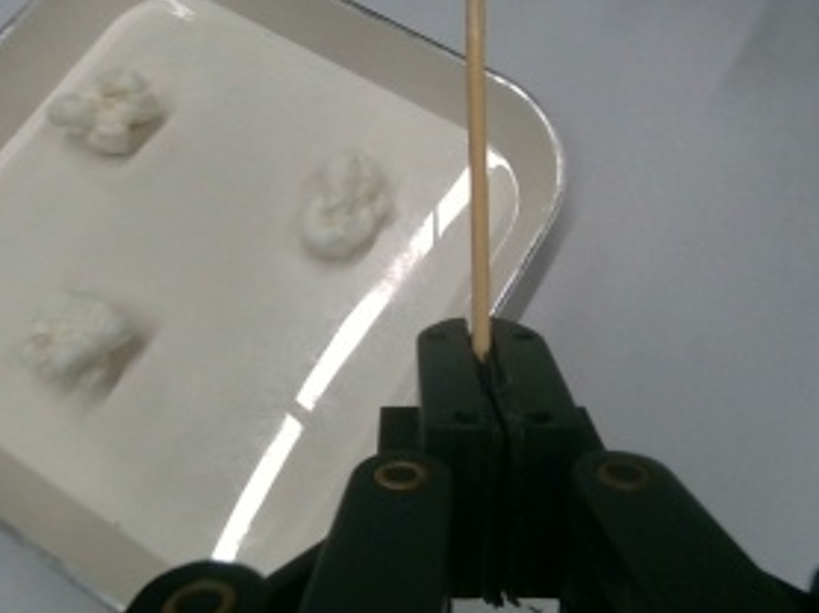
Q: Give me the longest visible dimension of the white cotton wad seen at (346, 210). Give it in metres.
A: Around 0.028 m.
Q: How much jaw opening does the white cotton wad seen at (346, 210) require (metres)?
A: Around 0.019 m.
